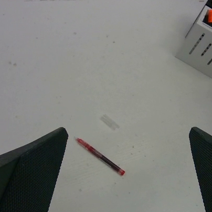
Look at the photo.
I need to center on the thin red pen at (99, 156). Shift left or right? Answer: Left
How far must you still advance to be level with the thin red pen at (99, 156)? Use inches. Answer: 4.6 inches
